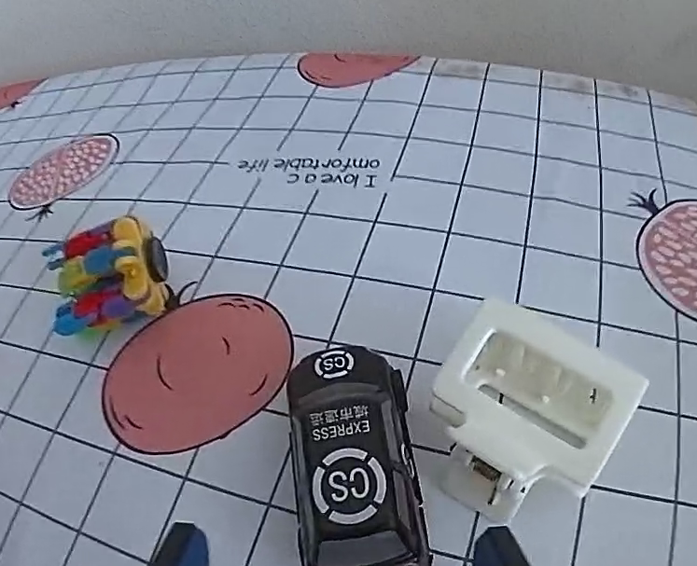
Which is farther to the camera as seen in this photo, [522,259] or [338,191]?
[338,191]

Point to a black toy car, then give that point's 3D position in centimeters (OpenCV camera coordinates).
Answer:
[358,474], at (0.2, 4.2, 12.2)

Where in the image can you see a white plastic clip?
[540,404]

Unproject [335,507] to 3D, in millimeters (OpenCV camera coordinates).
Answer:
(-3, 49, 119)

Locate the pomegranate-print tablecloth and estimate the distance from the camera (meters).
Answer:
(512, 213), 0.203 meters

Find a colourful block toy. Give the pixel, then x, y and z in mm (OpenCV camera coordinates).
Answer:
(111, 278), at (-80, -4, 184)

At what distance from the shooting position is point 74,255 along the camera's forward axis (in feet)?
0.601

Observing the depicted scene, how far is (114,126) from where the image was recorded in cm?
29.0

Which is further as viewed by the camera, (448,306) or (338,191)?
(338,191)

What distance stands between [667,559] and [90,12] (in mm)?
528

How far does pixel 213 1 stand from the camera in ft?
1.287

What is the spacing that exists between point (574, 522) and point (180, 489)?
0.352 ft

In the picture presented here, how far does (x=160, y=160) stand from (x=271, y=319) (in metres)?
0.119

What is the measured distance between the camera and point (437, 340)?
170 millimetres

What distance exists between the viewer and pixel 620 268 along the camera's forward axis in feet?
0.593

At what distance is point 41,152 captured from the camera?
0.952ft

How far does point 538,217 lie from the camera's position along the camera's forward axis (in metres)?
0.200

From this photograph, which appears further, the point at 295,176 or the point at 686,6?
the point at 686,6

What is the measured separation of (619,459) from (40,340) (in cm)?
19.9

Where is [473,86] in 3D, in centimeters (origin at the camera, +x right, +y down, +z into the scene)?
(5.9, -9.6, 26.2)

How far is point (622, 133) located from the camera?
229 millimetres
